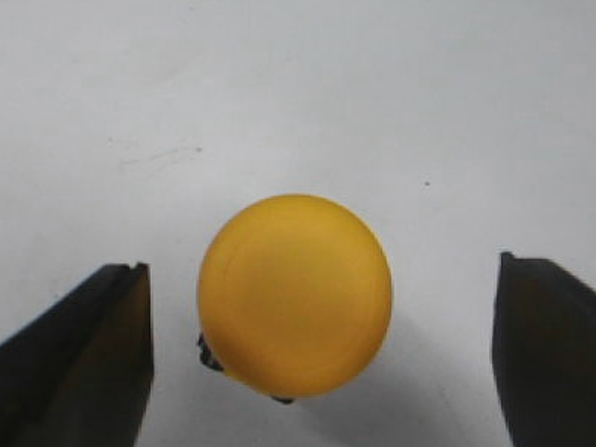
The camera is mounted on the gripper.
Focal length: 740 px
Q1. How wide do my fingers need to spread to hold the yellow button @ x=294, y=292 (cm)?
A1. Close to 3.8 centimeters.

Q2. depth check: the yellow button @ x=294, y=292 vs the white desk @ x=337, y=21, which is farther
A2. Farther: the white desk

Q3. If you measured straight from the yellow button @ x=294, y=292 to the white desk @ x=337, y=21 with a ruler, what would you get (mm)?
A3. About 121 millimeters.

